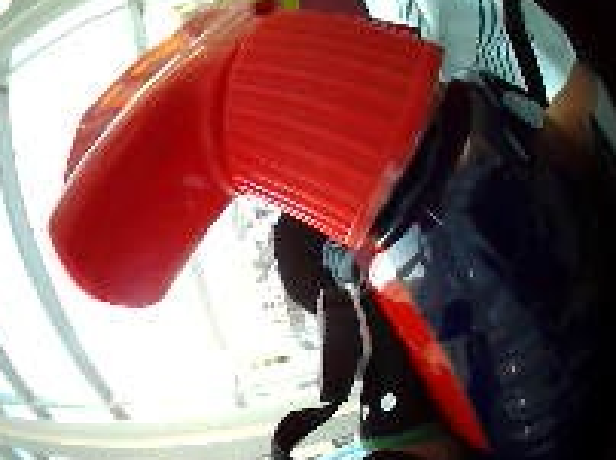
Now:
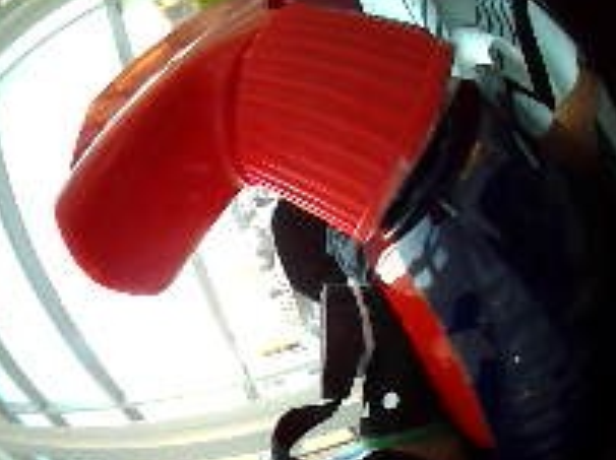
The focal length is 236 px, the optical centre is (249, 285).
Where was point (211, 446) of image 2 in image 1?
[195, 450]
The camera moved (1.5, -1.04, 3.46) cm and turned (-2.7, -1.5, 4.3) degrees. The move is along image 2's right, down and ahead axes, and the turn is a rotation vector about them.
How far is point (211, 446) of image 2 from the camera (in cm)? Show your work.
Match in image 1: (195, 450)
Lens distortion: too large to triangulate
Depth ≈ 141.8 cm
